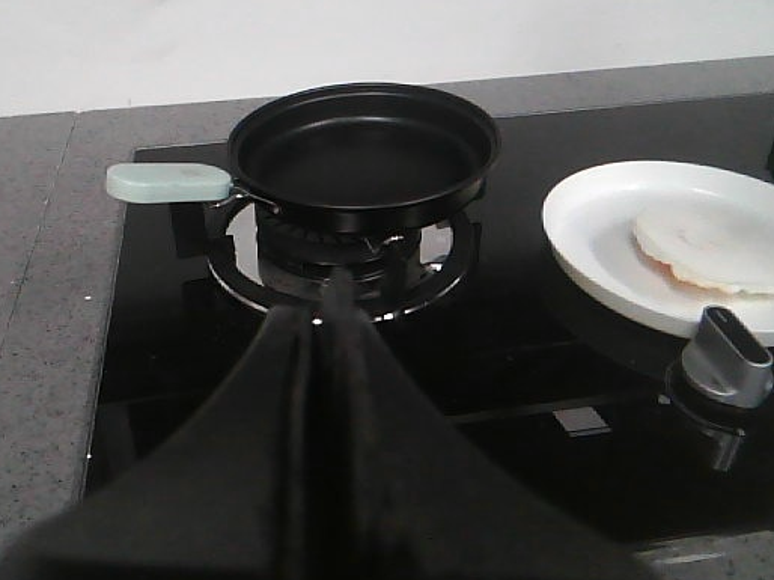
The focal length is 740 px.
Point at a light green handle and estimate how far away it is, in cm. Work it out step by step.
Position in the image: (131, 181)
Edge pixels: (106, 183), (231, 183)
Size in pixels = 231 - 106 = 125 px
Physical size ≈ 6.3 cm
Distance = focal length × physical size / size in pixels = 740 × 6.3 / 125 = 37.3 cm
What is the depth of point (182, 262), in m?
0.491
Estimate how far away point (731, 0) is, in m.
0.759
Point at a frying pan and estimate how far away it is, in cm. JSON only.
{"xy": [359, 157], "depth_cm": 49.1}
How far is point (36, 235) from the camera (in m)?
0.528
